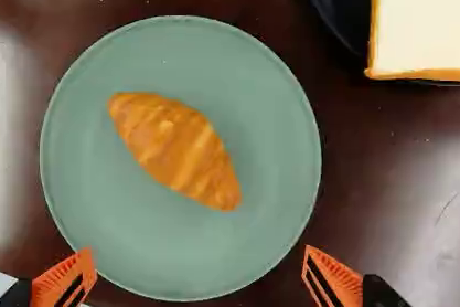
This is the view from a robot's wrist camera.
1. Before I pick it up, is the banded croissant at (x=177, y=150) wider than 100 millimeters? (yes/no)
No.
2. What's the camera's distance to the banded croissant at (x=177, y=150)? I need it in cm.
In camera coordinates, the banded croissant at (x=177, y=150) has a depth of 21.0 centimeters.
